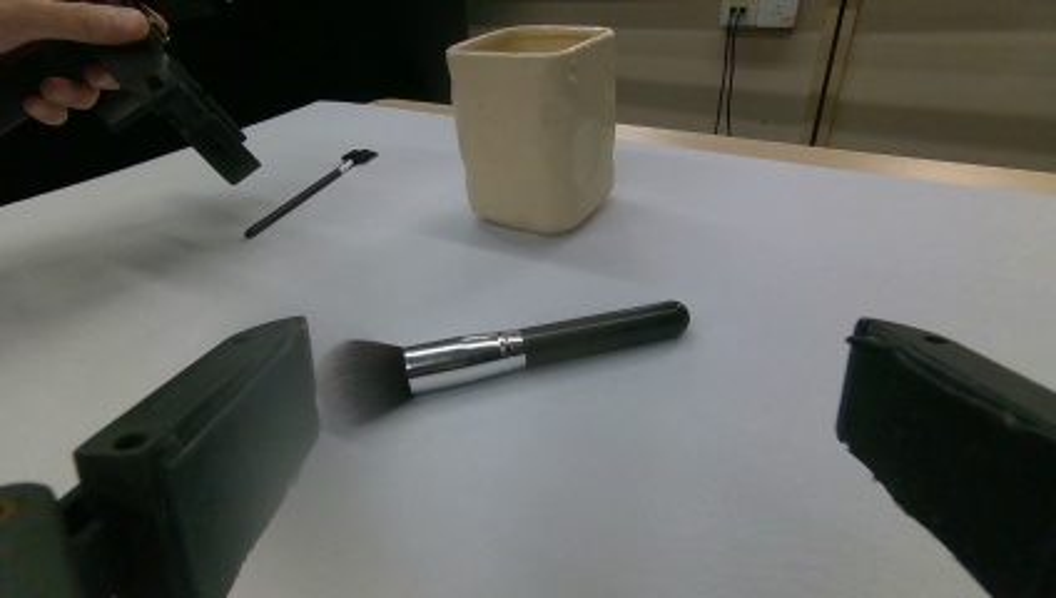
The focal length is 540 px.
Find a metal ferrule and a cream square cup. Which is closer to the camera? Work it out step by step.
Metal ferrule: at (449, 362), depth ~ 22.9 cm
Cream square cup: at (534, 73), depth ~ 28.0 cm
Compare the depths: 22.9 < 28.0
Closer to the camera: metal ferrule
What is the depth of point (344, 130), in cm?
57.0
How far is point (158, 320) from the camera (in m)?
0.301
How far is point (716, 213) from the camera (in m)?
0.349
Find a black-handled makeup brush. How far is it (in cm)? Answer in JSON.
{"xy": [374, 374], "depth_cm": 22.1}
